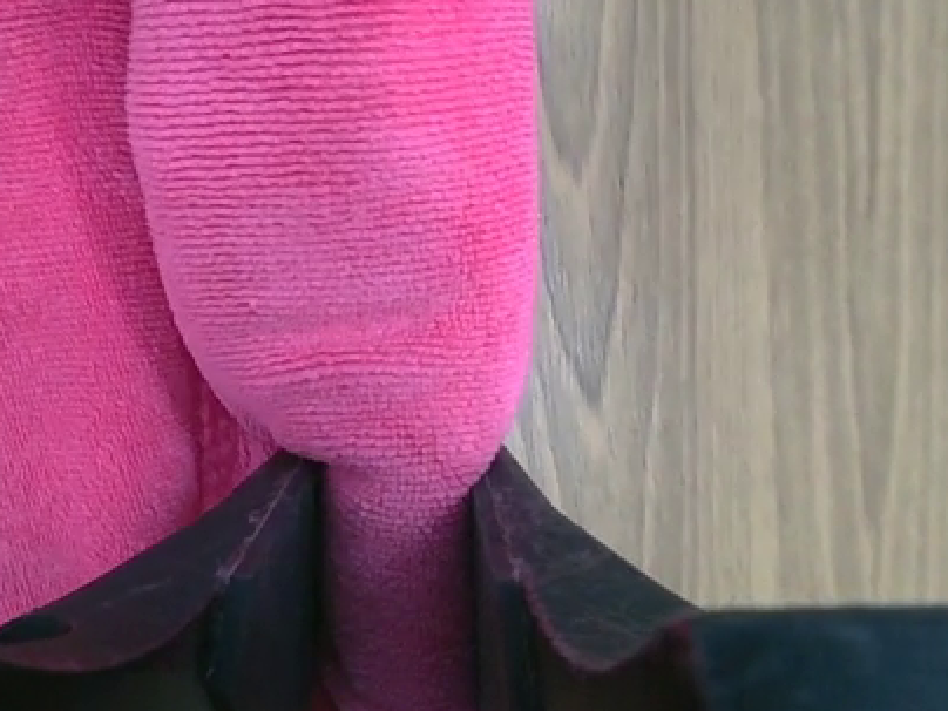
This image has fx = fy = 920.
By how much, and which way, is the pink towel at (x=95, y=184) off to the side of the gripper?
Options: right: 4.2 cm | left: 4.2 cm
left: 4.2 cm
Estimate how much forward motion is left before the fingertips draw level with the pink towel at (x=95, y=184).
2.1 cm.
